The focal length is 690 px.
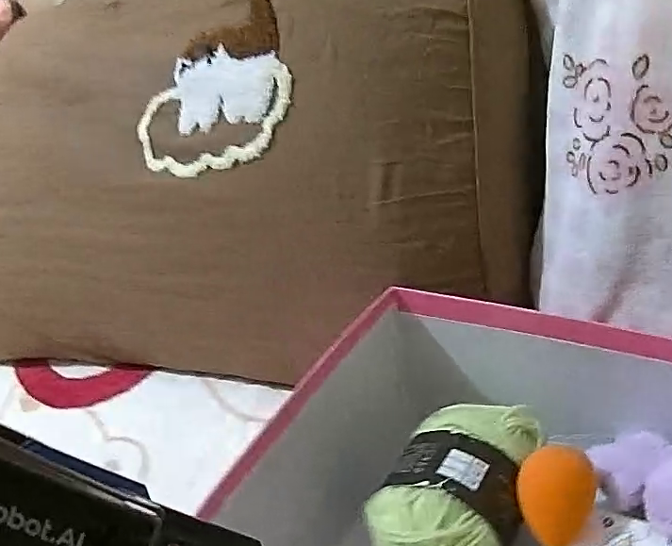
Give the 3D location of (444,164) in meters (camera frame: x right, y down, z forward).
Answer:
(0.060, -0.062, 0.394)

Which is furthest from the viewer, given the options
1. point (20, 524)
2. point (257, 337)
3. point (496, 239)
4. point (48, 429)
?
point (48, 429)

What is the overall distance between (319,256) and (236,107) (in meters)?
0.114

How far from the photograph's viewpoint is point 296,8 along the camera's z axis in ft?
1.370

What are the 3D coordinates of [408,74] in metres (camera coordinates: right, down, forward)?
(0.037, -0.113, 0.386)

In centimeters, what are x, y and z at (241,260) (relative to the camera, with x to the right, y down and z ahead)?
(-6.3, -0.9, 47.3)

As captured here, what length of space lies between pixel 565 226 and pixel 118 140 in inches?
13.44

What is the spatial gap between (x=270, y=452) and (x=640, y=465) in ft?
0.608

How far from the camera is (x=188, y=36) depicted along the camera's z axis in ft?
1.598

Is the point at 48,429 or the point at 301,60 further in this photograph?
the point at 48,429

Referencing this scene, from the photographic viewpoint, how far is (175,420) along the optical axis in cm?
52.0

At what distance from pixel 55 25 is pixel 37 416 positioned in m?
0.370

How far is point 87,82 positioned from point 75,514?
52.1 cm

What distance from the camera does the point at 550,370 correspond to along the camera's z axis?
1.212 ft

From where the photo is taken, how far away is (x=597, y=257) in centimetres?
36.2

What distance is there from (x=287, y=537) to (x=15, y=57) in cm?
57.6

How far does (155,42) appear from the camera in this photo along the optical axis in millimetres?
511

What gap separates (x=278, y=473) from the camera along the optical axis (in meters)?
0.340

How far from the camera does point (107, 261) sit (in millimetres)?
543

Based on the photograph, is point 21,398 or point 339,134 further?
point 21,398

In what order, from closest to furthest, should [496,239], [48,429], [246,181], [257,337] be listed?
1. [496,239]
2. [246,181]
3. [257,337]
4. [48,429]

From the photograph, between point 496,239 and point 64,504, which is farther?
point 496,239

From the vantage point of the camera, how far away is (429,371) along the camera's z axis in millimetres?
427
